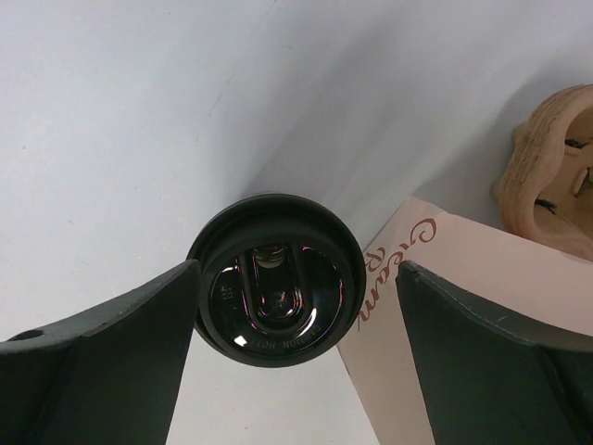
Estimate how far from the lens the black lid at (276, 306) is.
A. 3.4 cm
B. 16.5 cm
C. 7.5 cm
B
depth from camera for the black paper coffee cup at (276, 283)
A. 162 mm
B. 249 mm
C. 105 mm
A
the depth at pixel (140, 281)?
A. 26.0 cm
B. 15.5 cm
A
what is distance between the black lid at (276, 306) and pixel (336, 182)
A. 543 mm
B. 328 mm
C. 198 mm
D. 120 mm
D
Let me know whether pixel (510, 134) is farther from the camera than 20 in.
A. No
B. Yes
A
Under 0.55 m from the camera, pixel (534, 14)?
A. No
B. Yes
B
